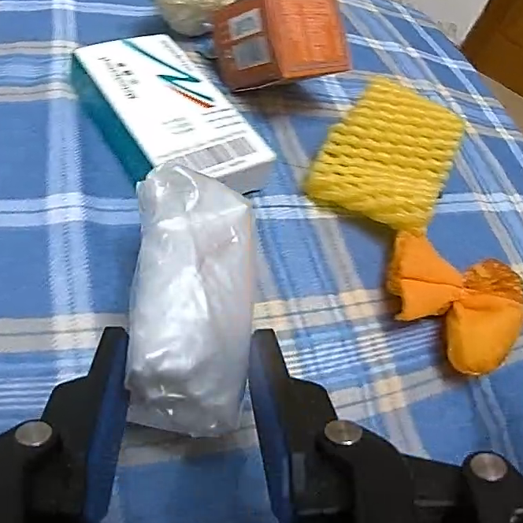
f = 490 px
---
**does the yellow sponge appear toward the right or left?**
Right.

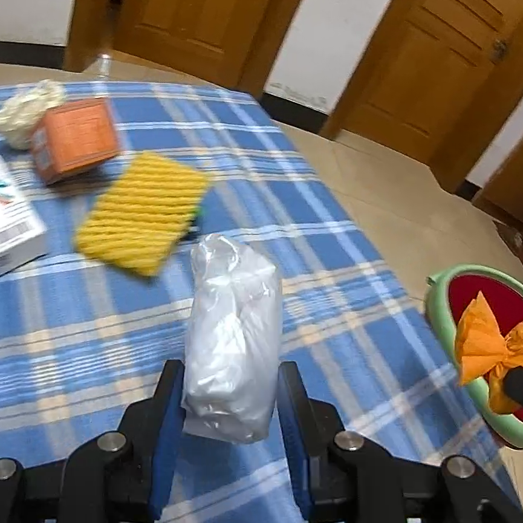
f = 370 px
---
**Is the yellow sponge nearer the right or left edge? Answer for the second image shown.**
Left.

